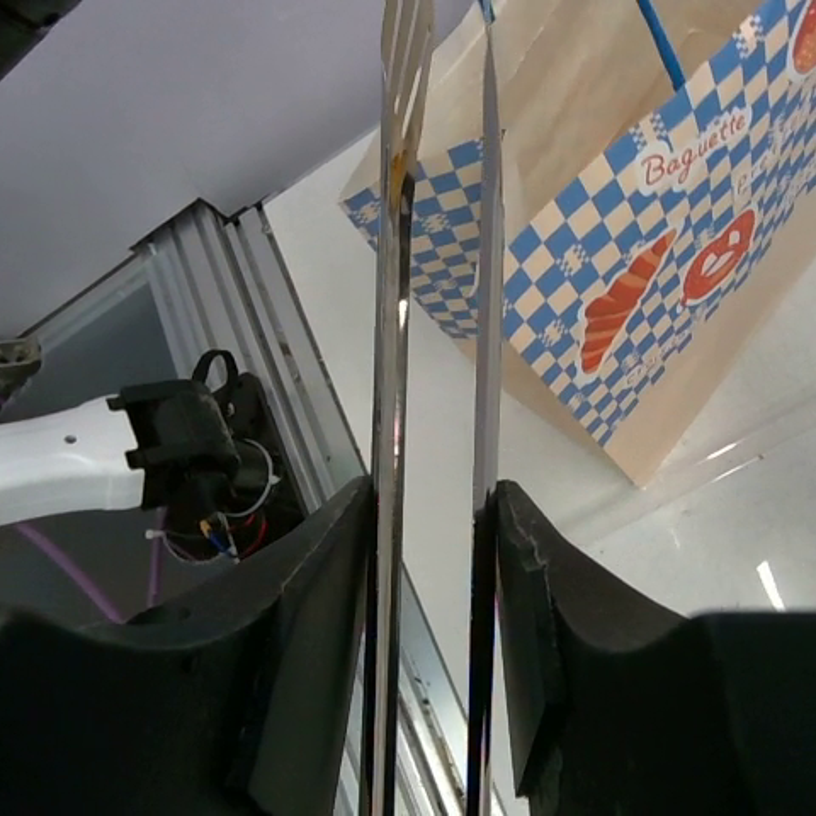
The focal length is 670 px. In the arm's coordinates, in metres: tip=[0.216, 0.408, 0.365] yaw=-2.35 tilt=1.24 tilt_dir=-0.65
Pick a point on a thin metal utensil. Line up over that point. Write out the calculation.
Thin metal utensil: pixel (400, 89)
Going straight down, the gripper lands at: (621, 596)
Error right in the picture ≈ 0.003 m
Error up in the picture ≈ 0.081 m
Picture right, in the arm's axes = (cos(yaw), sin(yaw)) = (cos(-2.35), sin(-2.35)) = (-0.703, -0.711)
Picture up, in the arm's axes = (-sin(yaw), cos(yaw)) = (0.711, -0.703)
Move = error right * picture right + error up * picture up = 0.003 * (-0.703, -0.711) + 0.081 * (0.711, -0.703) = (0.055, -0.059) m
Target = tip + move = (0.216, 0.408) + (0.055, -0.059) = (0.271, 0.349) m
Distance to move = sqrt(0.055^2 + (-0.059)^2) = 0.081 m
Lined up before moving (within 0.02 m)? 0.081 >= 0.02, so no
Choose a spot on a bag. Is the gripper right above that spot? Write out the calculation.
Bag: pixel (668, 211)
Going straight down, the gripper lands at: (621, 596)
Error right in the picture ≈ 0.056 m
Error up in the picture ≈ 0.137 m
Picture right, in the arm's axes = (cos(yaw), sin(yaw)) = (cos(-2.35), sin(-2.35)) = (-0.703, -0.711)
Picture up, in the arm's axes = (-sin(yaw), cos(yaw)) = (0.711, -0.703)
Move = error right * picture right + error up * picture up = 0.056 * (-0.703, -0.711) + 0.137 * (0.711, -0.703) = (0.058, -0.136) m
Target = tip + move = (0.216, 0.408) + (0.058, -0.136) = (0.274, 0.272) m
Distance to move = sqrt(0.058^2 + (-0.136)^2) = 0.148 m
Lined up (within 0.02 m)? 0.148 >= 0.02, so no
